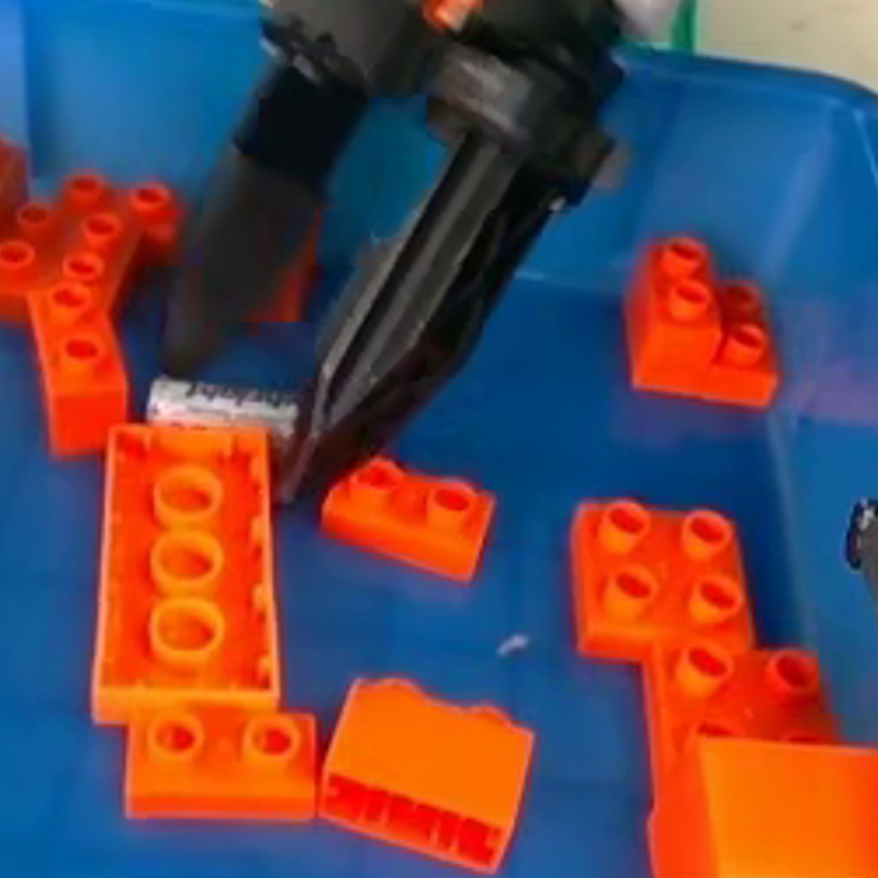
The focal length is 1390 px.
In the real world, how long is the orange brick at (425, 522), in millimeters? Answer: 30 millimeters or so.
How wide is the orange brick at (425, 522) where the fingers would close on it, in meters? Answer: 0.017 meters or so.
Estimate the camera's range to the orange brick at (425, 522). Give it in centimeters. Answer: Close to 26.1 centimeters.
